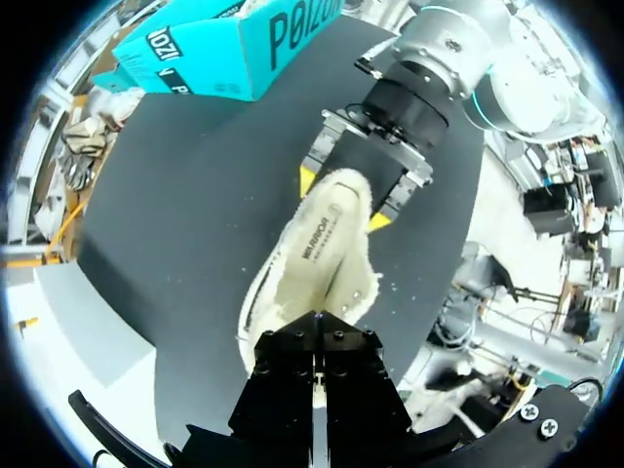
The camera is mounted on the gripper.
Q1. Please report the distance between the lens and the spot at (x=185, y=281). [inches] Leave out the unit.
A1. 9.1

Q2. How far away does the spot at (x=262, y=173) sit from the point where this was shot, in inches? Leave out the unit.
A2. 9.8

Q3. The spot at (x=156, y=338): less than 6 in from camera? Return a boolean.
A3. false

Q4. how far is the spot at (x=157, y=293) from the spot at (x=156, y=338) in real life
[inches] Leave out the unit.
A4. 3.1

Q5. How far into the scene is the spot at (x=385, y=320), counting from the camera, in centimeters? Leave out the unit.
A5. 26.9

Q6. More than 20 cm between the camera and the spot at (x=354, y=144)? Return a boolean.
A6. true

